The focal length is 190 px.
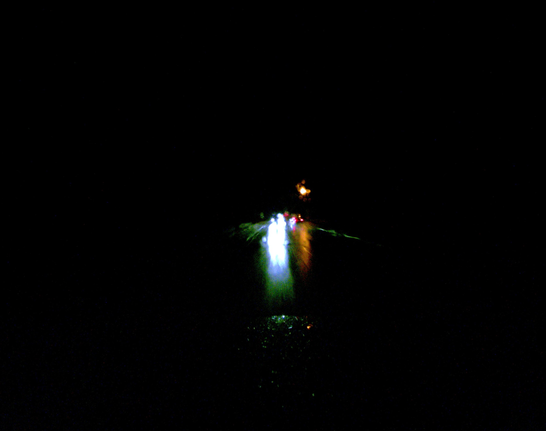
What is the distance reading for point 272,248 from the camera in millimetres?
10187

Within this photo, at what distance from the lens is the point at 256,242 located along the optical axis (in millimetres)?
12308

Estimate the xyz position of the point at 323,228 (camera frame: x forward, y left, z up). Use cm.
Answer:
(1998, -515, -116)

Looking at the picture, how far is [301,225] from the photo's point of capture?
25.0 metres

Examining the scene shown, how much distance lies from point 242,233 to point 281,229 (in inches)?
238

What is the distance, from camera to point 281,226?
26.6 m

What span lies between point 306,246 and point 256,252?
2759 millimetres

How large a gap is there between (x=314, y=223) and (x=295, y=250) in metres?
20.2

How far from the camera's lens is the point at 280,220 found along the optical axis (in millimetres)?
39757

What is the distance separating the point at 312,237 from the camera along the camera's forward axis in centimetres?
1405

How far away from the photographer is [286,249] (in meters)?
9.33

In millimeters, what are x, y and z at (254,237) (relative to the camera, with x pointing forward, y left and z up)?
(14969, 1488, -1534)

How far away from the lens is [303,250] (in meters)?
9.17

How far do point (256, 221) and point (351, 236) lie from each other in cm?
2707

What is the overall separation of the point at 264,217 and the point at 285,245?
4387cm

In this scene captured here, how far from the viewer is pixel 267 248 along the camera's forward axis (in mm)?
10075

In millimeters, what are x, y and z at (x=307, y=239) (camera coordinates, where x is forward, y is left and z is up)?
(12800, -2255, -1461)

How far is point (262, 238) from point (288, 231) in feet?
19.3
